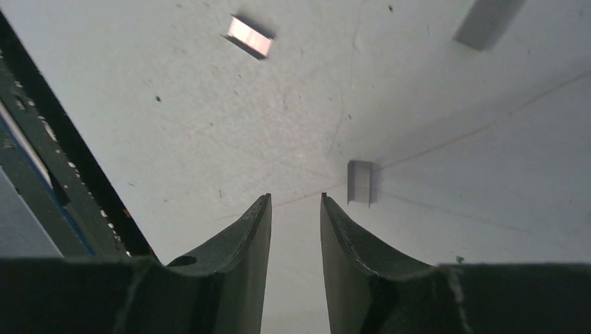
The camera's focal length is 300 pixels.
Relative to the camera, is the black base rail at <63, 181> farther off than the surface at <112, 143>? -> yes
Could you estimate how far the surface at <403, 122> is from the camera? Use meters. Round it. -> Approximately 0.15 meters.
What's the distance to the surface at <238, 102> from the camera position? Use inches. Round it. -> Maybe 7 inches.
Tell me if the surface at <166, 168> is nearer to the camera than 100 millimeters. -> no
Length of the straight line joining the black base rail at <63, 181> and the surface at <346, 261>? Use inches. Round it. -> 13 inches
